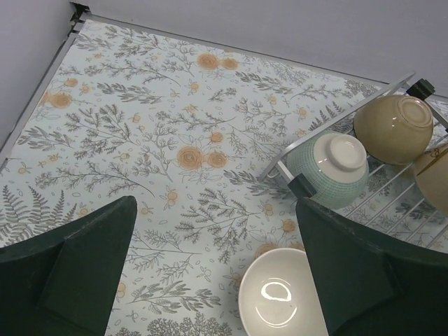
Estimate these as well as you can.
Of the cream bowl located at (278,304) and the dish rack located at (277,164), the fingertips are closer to the dish rack.
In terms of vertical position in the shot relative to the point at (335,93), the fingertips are further down.
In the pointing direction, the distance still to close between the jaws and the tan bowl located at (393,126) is 21 centimetres.
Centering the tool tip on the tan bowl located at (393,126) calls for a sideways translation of 24 centimetres right.
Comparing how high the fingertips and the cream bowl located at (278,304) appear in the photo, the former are higher.
